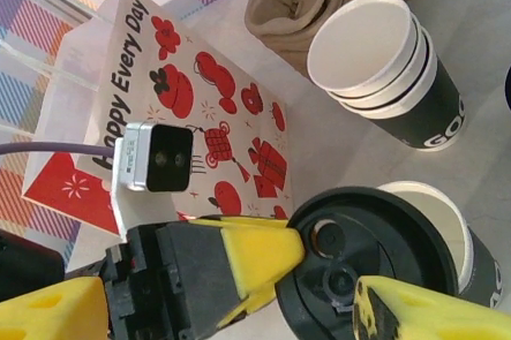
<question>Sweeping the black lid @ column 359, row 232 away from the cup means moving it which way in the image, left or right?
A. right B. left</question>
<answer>B.</answer>
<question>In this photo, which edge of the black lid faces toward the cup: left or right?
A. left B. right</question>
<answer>B.</answer>
